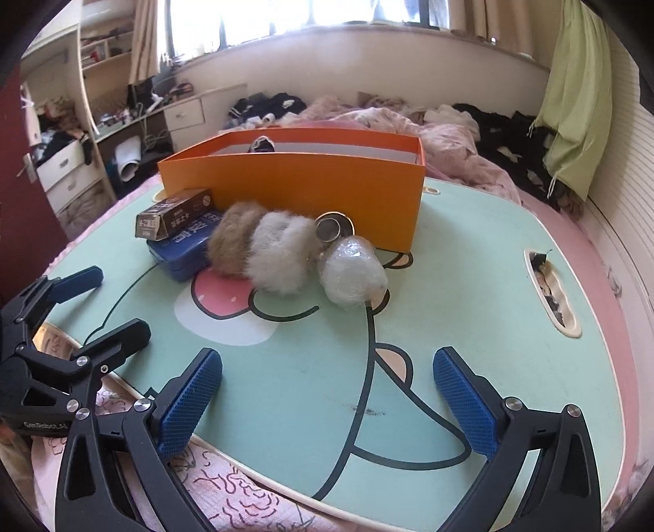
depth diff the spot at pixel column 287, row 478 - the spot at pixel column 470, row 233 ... -14.8 cm
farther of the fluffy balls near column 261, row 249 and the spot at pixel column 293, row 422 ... the fluffy balls near column 261, row 249
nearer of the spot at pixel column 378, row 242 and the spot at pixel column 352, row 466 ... the spot at pixel column 352, row 466
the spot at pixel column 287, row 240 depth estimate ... 14.3 cm
